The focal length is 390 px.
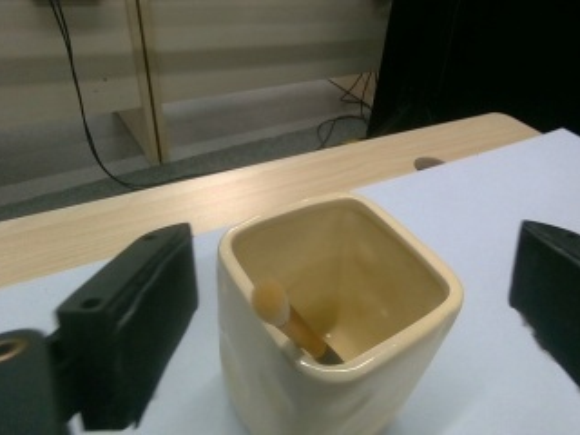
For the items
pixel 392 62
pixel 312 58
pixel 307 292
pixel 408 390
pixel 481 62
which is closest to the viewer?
pixel 408 390

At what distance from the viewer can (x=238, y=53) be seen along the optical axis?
143.0 centimetres

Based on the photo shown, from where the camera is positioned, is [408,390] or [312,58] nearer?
[408,390]

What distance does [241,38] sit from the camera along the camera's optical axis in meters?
1.401

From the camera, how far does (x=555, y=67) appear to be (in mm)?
1042

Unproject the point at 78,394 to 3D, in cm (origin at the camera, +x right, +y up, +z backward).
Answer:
(-3.5, -2.9, -6.7)

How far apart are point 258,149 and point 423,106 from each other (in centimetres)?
70.4

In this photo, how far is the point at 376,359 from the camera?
127mm

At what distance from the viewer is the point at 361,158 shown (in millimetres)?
472

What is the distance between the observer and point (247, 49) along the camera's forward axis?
56.59 inches

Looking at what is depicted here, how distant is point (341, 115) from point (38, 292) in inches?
75.19

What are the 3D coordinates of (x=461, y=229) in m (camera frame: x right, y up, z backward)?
(0.160, -0.011, -0.357)

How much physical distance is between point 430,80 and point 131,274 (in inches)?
60.62

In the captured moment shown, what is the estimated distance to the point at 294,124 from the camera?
1887 mm

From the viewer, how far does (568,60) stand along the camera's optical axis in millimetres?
1007

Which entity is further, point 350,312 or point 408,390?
point 350,312

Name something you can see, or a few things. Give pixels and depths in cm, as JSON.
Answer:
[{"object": "tan-tipped stick", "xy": [289, 318], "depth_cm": 11.4}, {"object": "cup", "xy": [385, 361], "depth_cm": 12.8}]

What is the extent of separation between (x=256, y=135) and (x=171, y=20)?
0.646 metres
